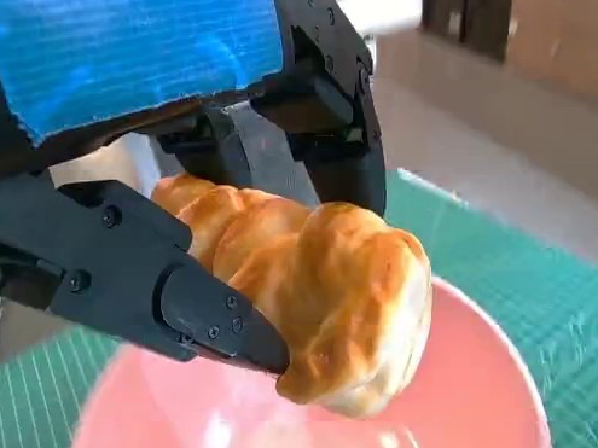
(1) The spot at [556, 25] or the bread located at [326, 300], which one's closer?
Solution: the bread located at [326, 300]
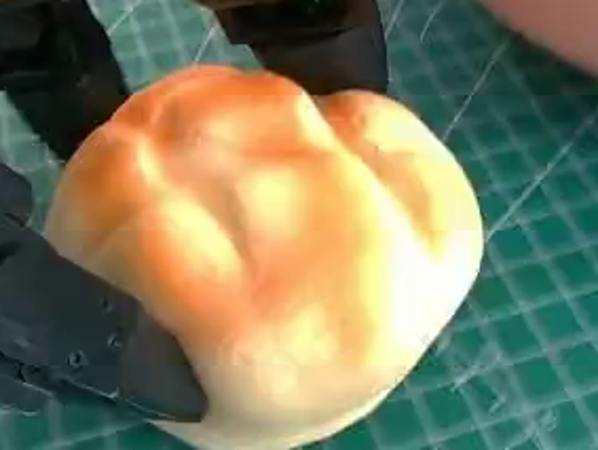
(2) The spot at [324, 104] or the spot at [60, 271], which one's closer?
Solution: the spot at [60, 271]
